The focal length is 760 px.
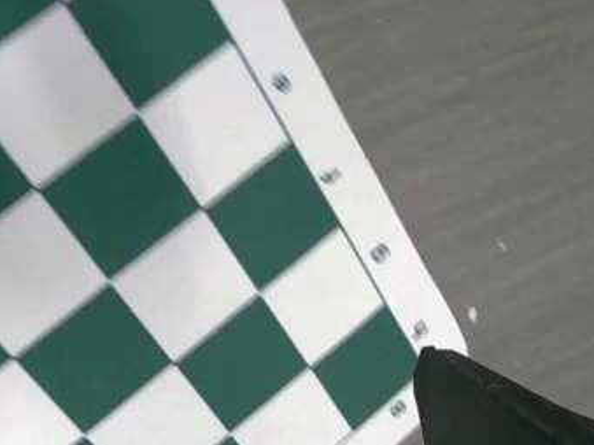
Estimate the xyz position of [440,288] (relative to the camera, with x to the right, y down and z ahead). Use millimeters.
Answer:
(53, 25, 295)

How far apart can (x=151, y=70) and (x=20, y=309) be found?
81 mm

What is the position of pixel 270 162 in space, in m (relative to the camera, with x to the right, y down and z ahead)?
(-0.009, -0.019, 0.248)

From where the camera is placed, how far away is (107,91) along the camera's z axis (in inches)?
8.53

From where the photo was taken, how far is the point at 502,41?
0.281 m

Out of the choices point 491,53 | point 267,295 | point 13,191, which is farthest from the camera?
point 491,53

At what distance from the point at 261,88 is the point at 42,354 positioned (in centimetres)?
10.7

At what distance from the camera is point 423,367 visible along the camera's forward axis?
147 mm

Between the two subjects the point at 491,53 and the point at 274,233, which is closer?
the point at 274,233

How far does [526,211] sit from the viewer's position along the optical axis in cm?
30.7

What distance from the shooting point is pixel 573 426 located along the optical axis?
10.2 cm

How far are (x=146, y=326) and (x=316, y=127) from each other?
8.5cm

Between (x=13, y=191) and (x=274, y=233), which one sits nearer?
(x=13, y=191)

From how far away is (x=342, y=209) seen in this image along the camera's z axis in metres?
0.265

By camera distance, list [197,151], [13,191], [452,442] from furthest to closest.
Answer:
[197,151]
[13,191]
[452,442]

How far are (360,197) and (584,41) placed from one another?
0.355 feet

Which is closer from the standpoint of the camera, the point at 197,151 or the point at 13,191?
the point at 13,191

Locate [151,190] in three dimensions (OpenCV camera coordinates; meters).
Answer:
(-0.045, -0.010, 0.230)

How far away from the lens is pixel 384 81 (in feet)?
0.857

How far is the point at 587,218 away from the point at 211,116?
17.2cm

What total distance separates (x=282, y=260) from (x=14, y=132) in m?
0.098

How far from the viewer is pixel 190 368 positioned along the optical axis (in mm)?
251

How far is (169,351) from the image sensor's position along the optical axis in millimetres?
245
